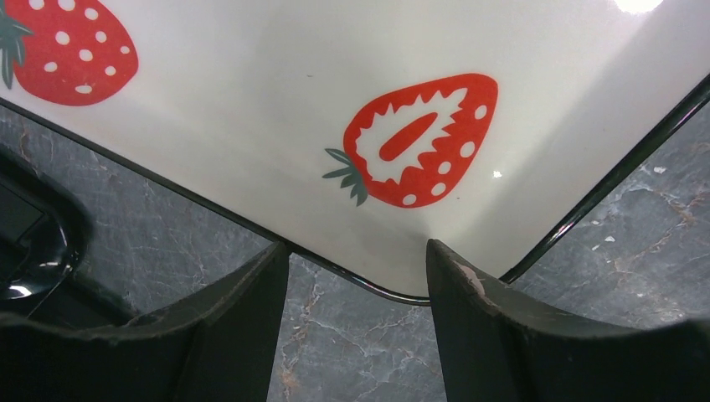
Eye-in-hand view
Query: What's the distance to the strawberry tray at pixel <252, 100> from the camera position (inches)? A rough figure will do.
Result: 5
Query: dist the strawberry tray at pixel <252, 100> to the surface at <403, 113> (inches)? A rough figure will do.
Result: 2
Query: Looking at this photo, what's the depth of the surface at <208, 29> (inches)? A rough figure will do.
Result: 5
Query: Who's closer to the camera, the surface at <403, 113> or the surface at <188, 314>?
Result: surface at <188, 314>
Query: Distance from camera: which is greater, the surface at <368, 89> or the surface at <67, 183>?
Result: surface at <67, 183>
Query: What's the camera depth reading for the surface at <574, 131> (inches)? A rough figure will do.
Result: 5
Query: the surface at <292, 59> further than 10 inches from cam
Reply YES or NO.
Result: NO.
